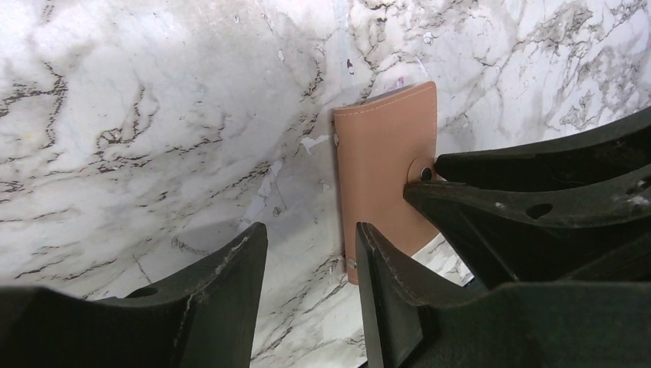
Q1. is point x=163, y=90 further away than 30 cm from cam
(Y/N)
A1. N

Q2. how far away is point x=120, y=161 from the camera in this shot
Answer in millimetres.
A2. 125 mm

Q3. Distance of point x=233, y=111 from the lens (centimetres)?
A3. 14 cm

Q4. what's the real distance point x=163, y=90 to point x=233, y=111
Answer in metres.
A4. 0.03 m

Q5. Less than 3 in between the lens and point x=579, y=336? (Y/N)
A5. Y

